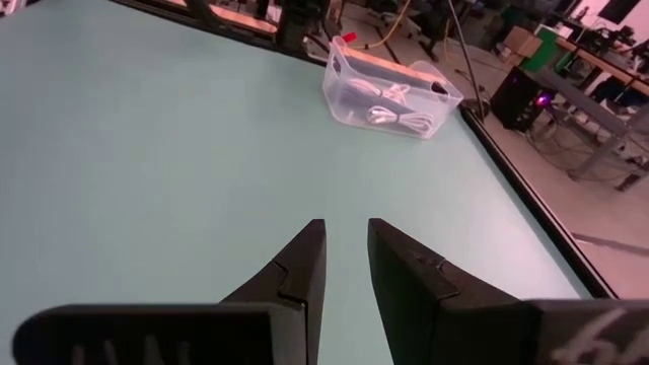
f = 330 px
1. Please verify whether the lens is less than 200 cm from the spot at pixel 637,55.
no
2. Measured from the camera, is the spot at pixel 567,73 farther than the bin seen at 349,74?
yes
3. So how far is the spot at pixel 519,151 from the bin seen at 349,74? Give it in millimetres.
2933 mm
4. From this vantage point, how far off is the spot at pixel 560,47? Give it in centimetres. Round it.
331 cm
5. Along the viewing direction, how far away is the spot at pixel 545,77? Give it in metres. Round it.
3.18 m
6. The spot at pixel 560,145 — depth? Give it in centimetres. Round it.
321 cm
